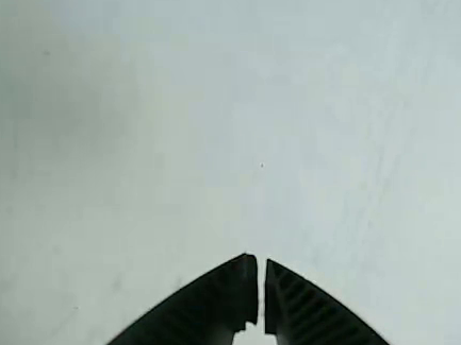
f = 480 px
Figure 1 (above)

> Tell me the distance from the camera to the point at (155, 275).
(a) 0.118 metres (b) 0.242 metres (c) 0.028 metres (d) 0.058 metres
(b)
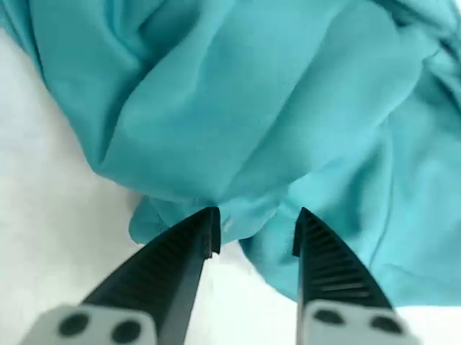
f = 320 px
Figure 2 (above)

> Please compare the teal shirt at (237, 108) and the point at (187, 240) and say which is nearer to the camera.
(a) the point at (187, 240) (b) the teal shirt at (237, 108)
(a)
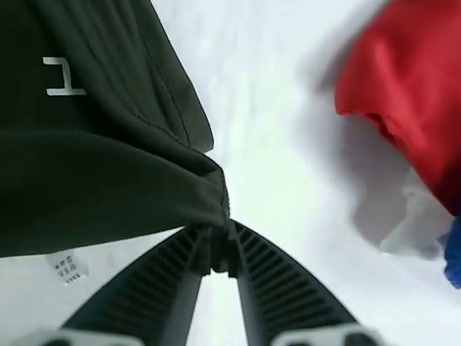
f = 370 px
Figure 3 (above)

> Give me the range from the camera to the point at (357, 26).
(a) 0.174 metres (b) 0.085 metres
(a)
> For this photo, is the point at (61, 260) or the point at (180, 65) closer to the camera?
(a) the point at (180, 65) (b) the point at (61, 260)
(a)
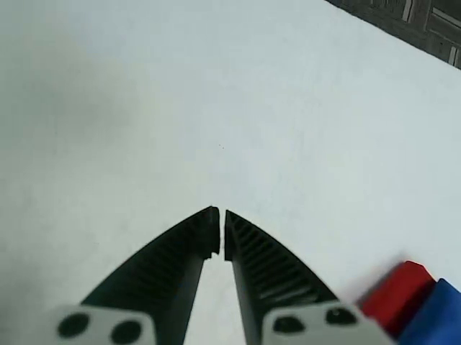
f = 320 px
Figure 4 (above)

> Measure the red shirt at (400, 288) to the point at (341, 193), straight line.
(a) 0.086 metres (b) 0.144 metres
(a)
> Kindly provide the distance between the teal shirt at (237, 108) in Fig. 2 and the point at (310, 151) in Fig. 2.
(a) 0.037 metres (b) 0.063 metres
(a)
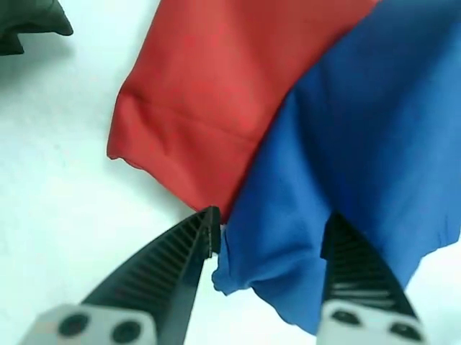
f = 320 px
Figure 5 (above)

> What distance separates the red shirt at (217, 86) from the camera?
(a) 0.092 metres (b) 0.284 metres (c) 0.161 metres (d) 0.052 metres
(c)
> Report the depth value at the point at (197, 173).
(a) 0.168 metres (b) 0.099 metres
(a)
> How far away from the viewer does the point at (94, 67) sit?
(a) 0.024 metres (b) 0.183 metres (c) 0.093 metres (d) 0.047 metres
(b)
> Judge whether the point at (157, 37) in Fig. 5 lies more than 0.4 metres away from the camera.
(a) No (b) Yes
(a)
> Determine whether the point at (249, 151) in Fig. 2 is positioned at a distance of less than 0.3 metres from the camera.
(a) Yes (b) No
(a)
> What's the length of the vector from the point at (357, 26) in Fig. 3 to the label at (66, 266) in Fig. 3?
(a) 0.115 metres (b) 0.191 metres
(b)
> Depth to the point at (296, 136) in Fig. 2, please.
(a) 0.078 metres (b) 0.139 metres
(b)
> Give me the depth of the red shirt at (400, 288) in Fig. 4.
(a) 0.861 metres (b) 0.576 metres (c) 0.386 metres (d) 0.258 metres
(d)
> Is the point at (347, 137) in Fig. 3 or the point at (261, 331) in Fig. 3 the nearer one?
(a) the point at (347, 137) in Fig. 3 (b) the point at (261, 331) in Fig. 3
(b)
